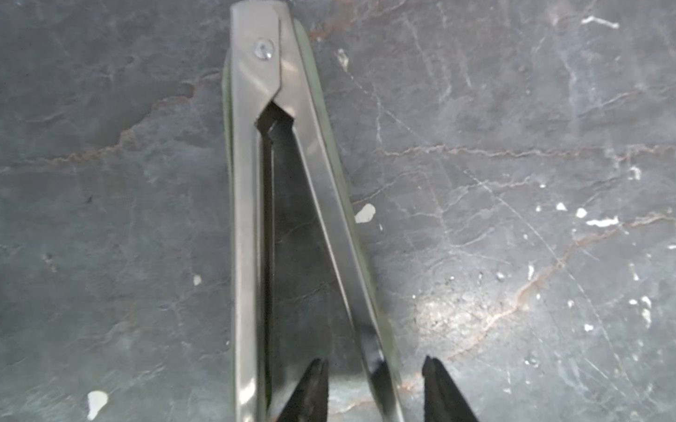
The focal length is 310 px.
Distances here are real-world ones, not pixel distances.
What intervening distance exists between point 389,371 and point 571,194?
0.313 ft

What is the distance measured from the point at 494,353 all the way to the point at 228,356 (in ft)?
0.34

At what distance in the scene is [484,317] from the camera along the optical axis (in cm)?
12.3

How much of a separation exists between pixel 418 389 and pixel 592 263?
86 millimetres

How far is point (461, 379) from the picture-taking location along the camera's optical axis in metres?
0.13

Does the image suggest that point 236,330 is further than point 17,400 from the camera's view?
No

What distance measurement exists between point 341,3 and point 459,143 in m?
0.07

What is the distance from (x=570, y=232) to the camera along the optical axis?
118mm

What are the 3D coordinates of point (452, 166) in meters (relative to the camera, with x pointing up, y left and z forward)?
(0.016, -0.045, 0.116)

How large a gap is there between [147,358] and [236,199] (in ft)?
0.23

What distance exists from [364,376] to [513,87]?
0.396 ft

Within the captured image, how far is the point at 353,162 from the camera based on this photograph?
0.382 feet

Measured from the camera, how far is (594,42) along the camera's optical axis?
0.355 ft

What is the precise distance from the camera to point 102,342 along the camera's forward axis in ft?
0.42

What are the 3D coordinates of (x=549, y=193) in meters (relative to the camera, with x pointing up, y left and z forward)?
(0.006, -0.085, 0.116)

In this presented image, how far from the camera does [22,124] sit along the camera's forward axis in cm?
11.8

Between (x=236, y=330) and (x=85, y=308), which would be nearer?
(x=236, y=330)

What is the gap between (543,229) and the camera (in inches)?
4.63

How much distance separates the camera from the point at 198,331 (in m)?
0.13

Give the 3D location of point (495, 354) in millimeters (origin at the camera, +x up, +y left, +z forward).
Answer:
(-55, -65, 124)

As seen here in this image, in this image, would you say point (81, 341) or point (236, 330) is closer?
point (236, 330)
